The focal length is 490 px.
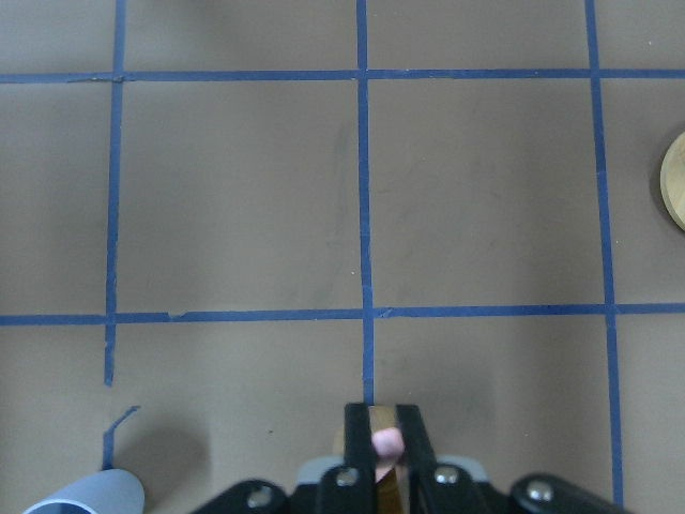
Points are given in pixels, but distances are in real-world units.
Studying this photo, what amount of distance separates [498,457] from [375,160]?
30.9 centimetres

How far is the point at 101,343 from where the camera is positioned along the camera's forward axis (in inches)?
18.48

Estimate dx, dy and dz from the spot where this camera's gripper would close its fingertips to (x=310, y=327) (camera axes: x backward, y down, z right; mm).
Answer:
(-315, 10, -47)

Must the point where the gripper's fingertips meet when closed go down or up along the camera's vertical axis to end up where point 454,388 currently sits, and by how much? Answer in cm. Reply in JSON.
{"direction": "down", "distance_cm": 6.9}

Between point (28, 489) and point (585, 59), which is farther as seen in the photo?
point (585, 59)

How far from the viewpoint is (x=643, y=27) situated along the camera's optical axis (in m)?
0.506

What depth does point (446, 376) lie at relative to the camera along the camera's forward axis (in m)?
0.474

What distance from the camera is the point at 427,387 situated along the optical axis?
47.3cm

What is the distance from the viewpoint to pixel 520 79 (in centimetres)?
49.8

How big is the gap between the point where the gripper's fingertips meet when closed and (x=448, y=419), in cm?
33.7

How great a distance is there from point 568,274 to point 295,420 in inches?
11.76

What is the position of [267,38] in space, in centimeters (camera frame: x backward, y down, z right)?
(-49.5, -21.6, -8.2)

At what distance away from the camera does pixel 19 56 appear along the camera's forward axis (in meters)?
0.488

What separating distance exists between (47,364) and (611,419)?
1.775 feet

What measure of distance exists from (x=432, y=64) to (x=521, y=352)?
0.298m

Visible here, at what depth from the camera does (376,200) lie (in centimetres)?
48.5

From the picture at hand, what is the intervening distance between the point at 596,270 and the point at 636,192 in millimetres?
89

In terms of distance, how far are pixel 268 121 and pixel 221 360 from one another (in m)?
0.236

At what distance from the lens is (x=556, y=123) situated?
49.5cm

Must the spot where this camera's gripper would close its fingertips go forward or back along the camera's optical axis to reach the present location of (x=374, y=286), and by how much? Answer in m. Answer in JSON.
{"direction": "forward", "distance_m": 0.319}

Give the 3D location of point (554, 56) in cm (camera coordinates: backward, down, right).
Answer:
(-50.1, -20.1, 20.9)

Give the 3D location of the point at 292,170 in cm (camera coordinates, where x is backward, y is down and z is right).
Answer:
(-48.6, -8.1, -5.5)

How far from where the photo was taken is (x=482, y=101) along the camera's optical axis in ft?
1.623
